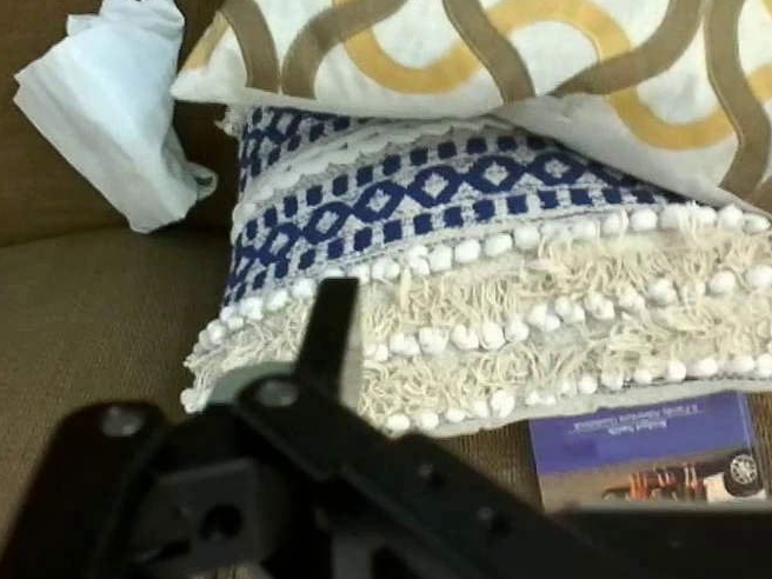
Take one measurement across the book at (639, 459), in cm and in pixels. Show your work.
Actual size ~ 15.6 cm
Opposite edges: (538, 474), (756, 442)
Apparent size = sqrt((756 - 538)**2 + (474 - 442)**2) = 220 px
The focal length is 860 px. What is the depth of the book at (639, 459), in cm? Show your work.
Distance = focal length * actual size / apparent size = 860 * 15.6 / 220 = 61.0 cm
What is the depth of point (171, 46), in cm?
83.4
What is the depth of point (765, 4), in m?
0.531
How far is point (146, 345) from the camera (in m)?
0.776
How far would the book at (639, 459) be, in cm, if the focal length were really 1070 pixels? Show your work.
Distance = focal length * actual size / apparent size = 1070 * 15.6 / 220 = 75.9 cm
